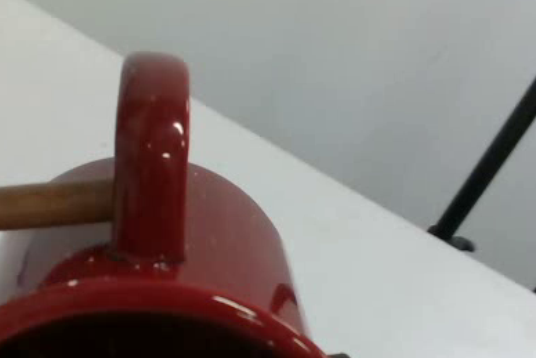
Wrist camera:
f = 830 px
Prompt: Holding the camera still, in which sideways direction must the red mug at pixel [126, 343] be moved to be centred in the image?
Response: right

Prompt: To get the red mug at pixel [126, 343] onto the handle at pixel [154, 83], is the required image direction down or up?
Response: up

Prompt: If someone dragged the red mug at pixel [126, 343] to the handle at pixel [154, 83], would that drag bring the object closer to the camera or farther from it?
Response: closer

